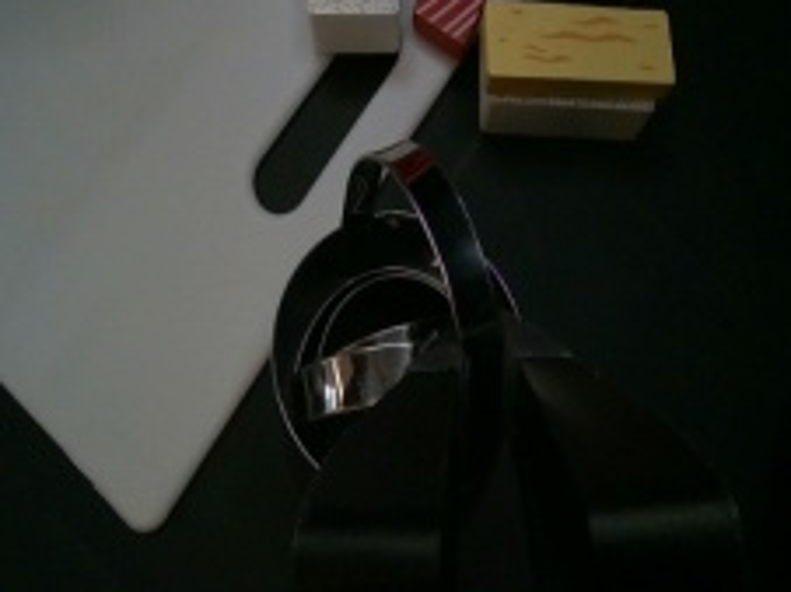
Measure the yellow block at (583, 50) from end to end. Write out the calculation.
Actual span ≈ 7.8 cm
Endpoints: (483, 47), (669, 53)
Span in the image = √((669 − 483)² + (53 − 47)²) = 186 px
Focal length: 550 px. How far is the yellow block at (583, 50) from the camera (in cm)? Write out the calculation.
Distance from the camera = focal length × actual span / span in the image = 550 × 7.8 / 186 = 23.1 cm
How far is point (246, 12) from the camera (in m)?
0.251
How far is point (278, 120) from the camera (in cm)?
24.1
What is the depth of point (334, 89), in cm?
24.7
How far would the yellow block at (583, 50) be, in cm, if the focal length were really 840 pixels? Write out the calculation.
Distance from the camera = focal length × actual span / span in the image = 840 × 7.8 / 186 = 35.2 cm
